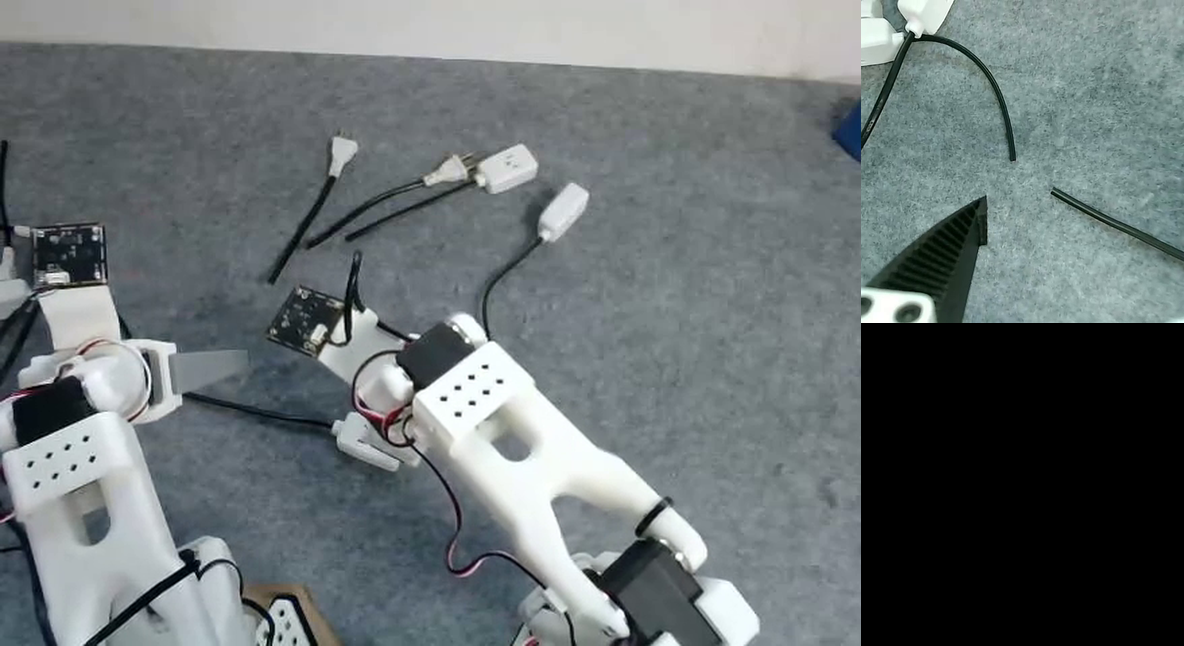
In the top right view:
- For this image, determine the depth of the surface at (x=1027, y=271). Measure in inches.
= 7.5
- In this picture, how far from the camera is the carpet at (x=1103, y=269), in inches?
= 7.3
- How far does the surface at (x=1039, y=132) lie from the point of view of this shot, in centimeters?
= 19.8
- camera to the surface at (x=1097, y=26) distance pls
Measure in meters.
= 0.200
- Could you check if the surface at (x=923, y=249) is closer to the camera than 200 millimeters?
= Yes.
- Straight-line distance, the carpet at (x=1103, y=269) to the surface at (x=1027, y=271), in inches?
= 1.8
